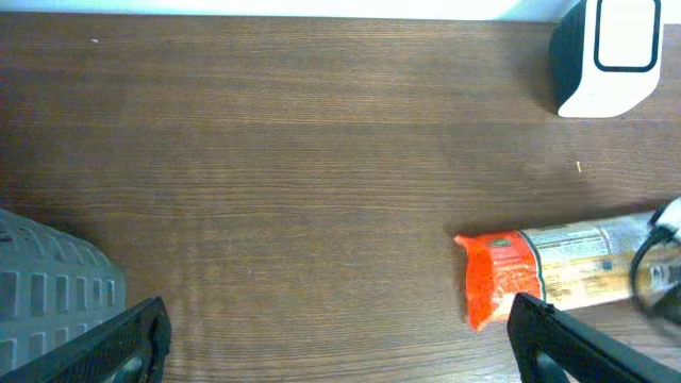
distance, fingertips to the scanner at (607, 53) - 44.0 centimeters
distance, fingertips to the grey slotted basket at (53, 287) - 22.6 centimeters
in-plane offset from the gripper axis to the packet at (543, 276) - 19.6 centimeters to the right; 14.8 centimeters down
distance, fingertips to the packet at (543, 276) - 31.4 centimeters
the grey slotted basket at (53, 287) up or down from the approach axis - down
